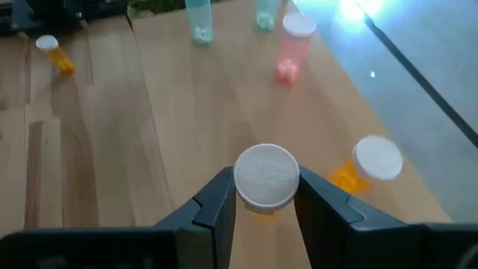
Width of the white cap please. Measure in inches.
1.0 inches
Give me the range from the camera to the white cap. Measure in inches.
3.7 inches
